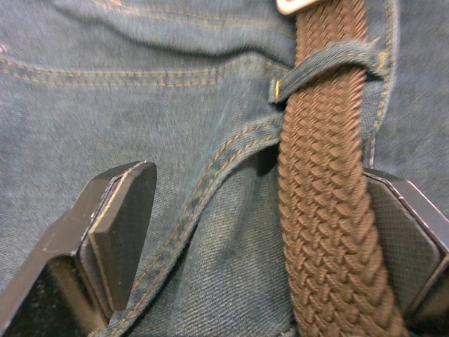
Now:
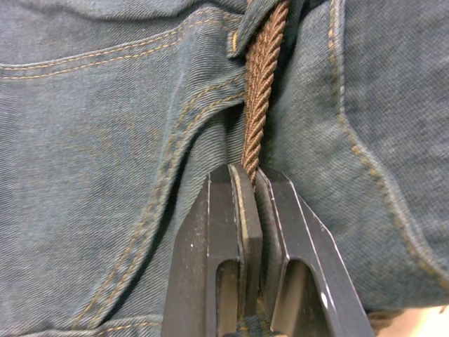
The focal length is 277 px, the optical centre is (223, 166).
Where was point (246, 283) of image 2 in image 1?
on the gripper
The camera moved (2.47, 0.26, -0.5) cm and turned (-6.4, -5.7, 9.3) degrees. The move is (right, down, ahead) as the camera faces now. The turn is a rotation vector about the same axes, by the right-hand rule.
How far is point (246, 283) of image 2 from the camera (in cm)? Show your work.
In image 1: it moves with the camera, so can't triangulate
Depth ≈ 6.4 cm
